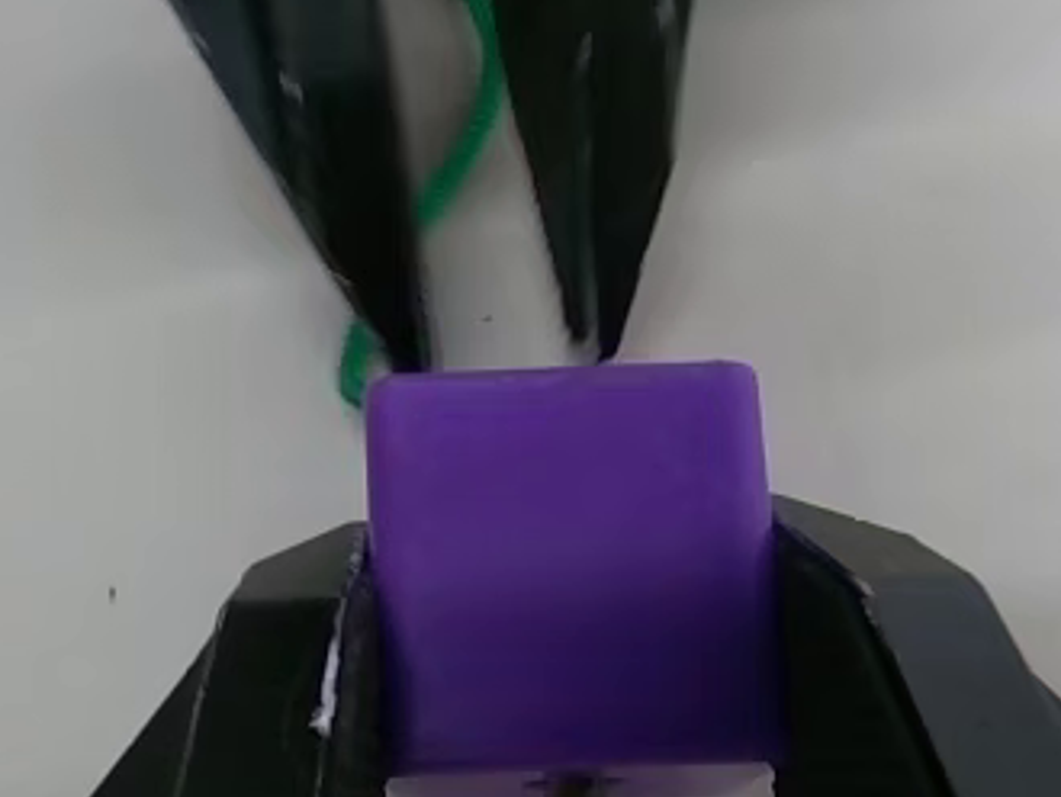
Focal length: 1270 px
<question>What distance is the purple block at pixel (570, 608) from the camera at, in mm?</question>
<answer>~84 mm</answer>
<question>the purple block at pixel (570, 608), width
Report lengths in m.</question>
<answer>~0.027 m</answer>
